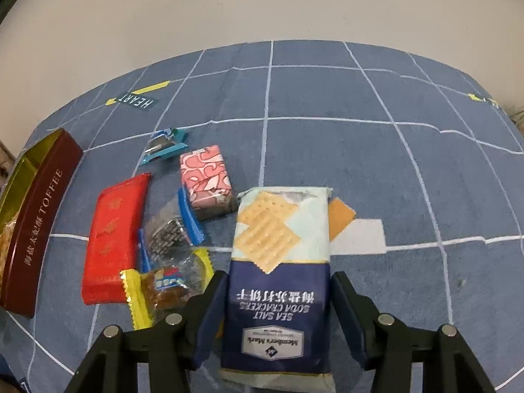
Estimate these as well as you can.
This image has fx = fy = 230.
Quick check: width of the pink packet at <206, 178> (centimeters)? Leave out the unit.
2.8
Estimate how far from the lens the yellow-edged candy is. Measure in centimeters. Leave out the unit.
10.6
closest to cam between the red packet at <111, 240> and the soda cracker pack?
soda cracker pack
